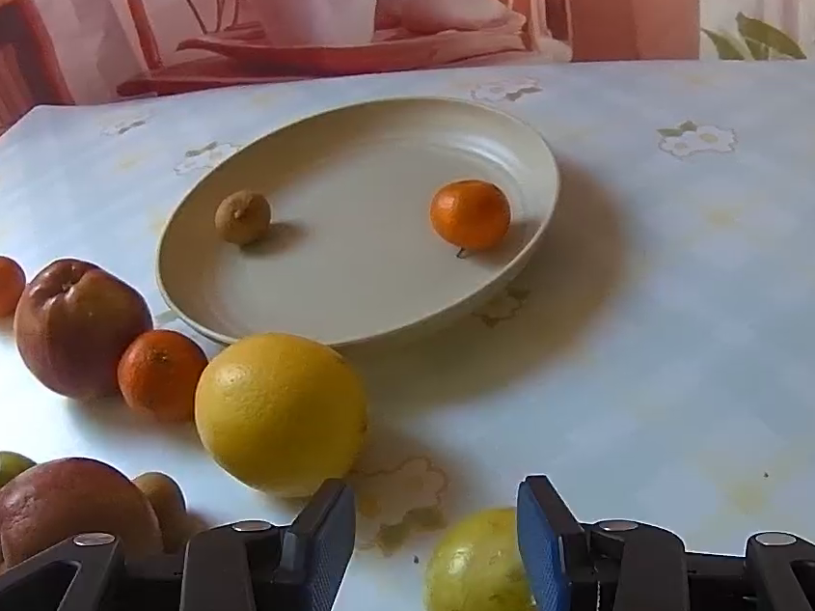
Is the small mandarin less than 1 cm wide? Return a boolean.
False

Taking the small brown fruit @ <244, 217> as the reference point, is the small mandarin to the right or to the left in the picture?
right

